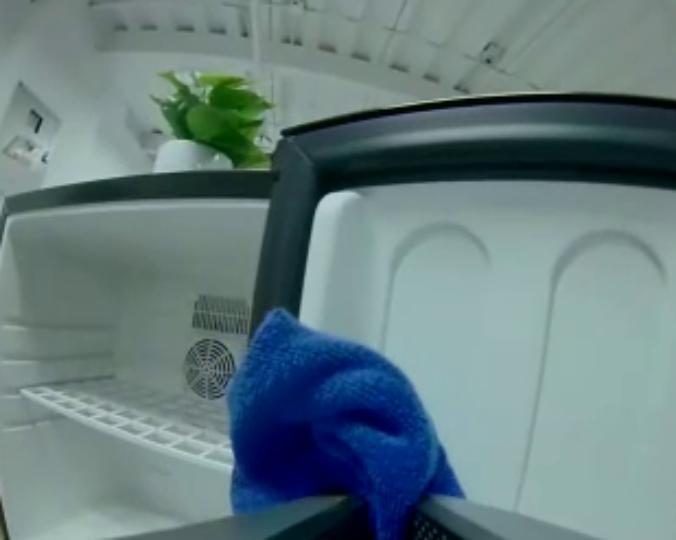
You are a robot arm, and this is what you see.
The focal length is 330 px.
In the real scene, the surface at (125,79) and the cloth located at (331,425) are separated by 350.9 centimeters, point to point.
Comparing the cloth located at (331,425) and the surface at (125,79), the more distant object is the surface at (125,79).
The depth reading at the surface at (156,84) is 264.4 centimeters.
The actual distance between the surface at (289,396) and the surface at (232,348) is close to 37.1 centimeters.
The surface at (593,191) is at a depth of 9.4 centimeters.
